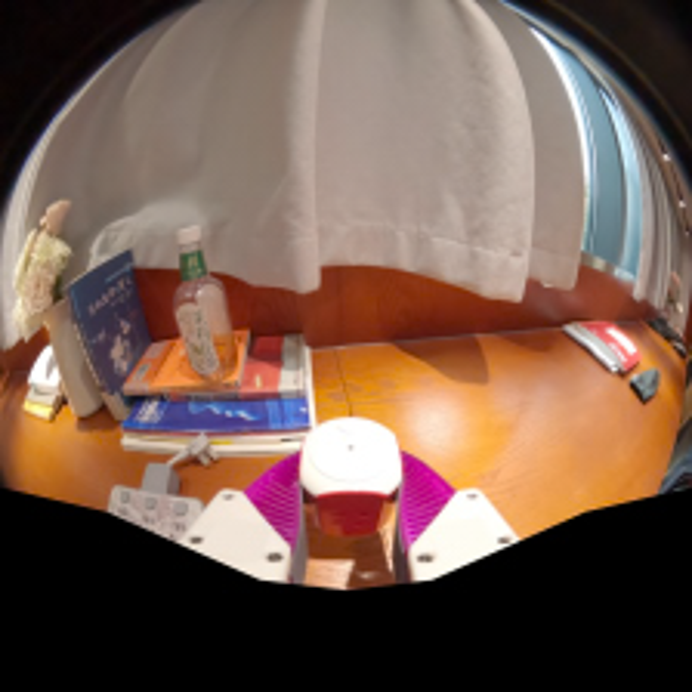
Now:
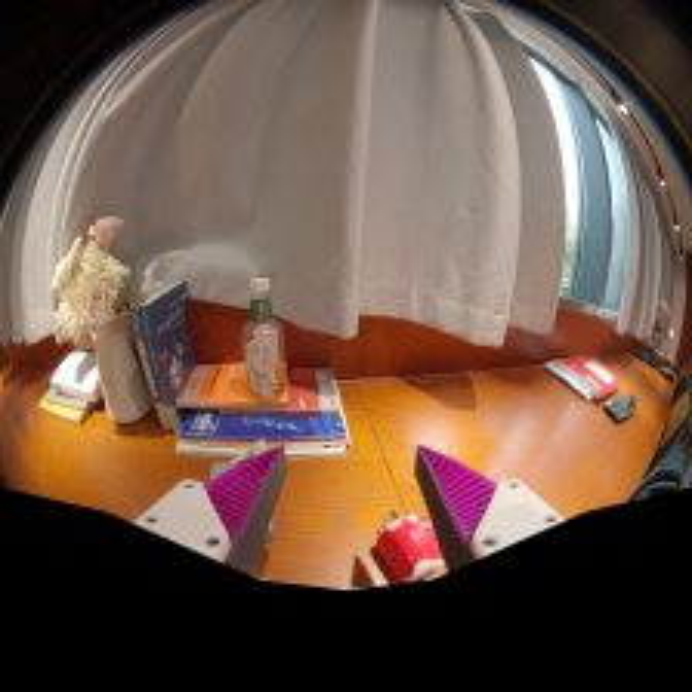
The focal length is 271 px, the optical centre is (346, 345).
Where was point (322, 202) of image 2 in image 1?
[264, 124]
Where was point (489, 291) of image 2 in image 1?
[502, 225]
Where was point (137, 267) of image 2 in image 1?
[85, 245]
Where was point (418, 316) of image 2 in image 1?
[409, 263]
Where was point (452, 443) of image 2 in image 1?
[457, 428]
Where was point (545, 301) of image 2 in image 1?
[567, 248]
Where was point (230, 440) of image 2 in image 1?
[171, 433]
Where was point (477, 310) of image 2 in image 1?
[487, 251]
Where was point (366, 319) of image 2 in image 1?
[342, 270]
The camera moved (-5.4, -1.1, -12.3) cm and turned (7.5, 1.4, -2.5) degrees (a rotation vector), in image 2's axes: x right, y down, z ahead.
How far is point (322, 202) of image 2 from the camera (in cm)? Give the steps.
Same point in image 1: (264, 124)
Lens distortion: too large to triangulate
Depth ≈ 37.6 cm
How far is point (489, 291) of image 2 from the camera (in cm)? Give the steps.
Same point in image 1: (502, 225)
Lens distortion: too large to triangulate
Depth ≈ 41.4 cm
